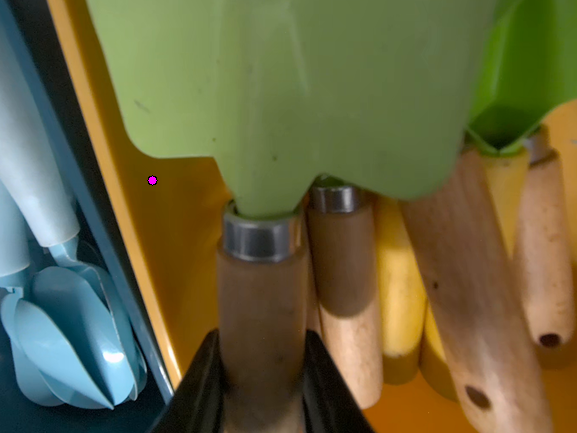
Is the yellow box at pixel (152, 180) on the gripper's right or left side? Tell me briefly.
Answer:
Confirmed: left.
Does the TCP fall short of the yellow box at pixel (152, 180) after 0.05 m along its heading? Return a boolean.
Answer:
false
